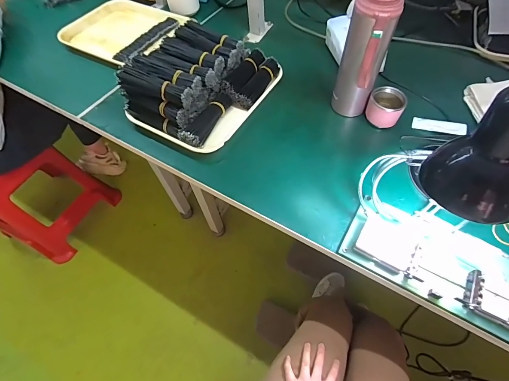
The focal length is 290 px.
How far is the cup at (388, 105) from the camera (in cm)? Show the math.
Endpoints: (385, 86), (385, 128)
True size ≈ 8.6 cm
Apparent size = 128 - 86 = 42 px
Distance from the camera = focal length * true size / apparent size = 290 * 8.6 / 42 = 59.4 cm
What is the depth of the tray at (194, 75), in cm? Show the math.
Endpoints: (131, 53), (247, 111)
True size ≈ 25.9 cm
Apparent size = sqrt((247 - 131)^2 + (111 - 53)^2) = 130 px
Distance from the camera = focal length * true size / apparent size = 290 * 25.9 / 130 = 57.8 cm
